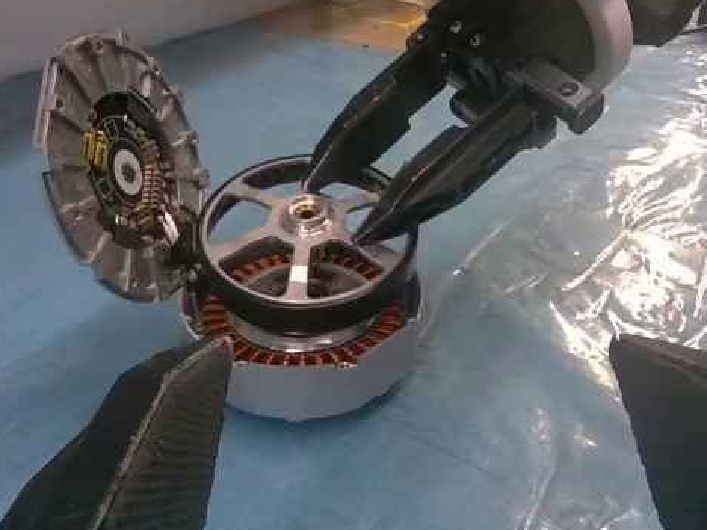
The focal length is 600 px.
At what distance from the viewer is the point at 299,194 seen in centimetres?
23.0

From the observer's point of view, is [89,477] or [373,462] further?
[373,462]

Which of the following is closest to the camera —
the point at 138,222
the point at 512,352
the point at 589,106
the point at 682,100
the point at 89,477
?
the point at 89,477

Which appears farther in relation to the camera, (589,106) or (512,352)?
(512,352)

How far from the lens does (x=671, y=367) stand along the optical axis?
0.083 metres

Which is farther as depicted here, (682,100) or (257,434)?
(682,100)

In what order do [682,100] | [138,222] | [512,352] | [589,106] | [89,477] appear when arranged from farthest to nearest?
[682,100] > [512,352] > [138,222] > [589,106] > [89,477]

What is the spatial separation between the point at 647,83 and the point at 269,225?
0.474 m

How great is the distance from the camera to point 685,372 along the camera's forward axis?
0.080 meters

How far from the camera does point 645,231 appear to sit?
32.8 centimetres

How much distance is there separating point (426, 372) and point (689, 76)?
0.502 meters

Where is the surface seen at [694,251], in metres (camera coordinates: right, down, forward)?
(0.180, -0.007, 0.312)

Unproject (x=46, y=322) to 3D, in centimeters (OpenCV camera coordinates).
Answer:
(-13.6, 2.6, 26.2)

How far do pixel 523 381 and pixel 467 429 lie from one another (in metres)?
0.035

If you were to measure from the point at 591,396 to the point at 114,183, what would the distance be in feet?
0.619

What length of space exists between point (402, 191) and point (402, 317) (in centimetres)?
4.6

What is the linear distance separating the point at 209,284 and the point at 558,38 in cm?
14.6

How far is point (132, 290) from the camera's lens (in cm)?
19.9

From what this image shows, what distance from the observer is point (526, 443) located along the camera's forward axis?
20.1cm

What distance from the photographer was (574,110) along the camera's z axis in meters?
0.186

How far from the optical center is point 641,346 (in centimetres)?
9.2

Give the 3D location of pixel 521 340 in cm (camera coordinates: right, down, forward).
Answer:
(7.1, 3.2, 24.7)

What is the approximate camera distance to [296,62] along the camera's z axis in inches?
23.83
